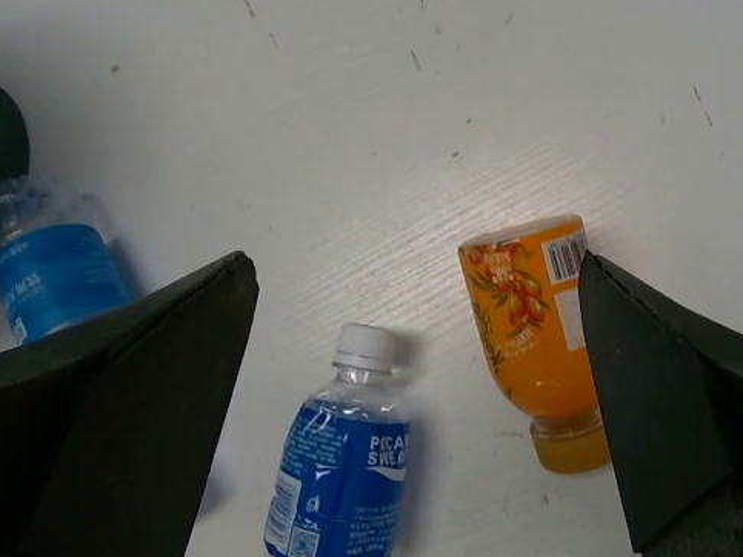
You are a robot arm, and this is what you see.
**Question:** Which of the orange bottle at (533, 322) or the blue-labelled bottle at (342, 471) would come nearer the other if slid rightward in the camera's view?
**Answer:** The blue-labelled bottle.

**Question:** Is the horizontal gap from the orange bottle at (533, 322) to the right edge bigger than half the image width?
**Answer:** No.

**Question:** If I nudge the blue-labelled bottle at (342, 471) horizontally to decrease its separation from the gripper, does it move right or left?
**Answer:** Right.

